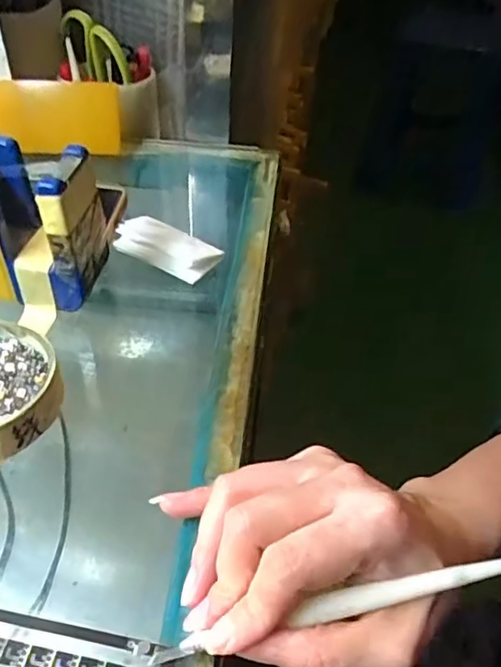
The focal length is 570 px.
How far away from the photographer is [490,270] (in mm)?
1594

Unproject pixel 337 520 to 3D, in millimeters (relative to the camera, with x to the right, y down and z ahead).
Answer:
(30, 67, 193)

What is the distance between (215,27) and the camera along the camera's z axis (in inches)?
23.80

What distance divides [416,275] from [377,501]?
158.5 cm

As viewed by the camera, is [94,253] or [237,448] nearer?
[237,448]

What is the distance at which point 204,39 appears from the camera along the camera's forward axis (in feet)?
1.999

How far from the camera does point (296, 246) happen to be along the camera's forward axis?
1605mm

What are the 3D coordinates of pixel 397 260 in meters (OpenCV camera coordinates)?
(0.406, -0.187, 1.679)

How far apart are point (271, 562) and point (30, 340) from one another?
0.186 meters

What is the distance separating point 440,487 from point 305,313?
1260 millimetres

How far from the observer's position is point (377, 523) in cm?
19.1

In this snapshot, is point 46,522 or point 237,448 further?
point 46,522

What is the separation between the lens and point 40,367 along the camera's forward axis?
295 millimetres

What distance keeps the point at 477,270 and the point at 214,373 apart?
144.2cm

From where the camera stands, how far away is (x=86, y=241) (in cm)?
32.0

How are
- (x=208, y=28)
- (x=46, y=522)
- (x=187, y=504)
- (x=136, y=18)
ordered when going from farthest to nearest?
(x=208, y=28), (x=136, y=18), (x=46, y=522), (x=187, y=504)

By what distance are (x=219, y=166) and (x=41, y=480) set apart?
29.8 centimetres

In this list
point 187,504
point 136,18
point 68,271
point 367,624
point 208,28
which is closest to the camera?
point 367,624

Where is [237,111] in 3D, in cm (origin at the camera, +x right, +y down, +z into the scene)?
(-1.6, -23.6, 67.8)

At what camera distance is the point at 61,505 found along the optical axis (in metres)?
0.441

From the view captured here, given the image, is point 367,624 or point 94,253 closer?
point 367,624

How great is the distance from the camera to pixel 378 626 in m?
0.197
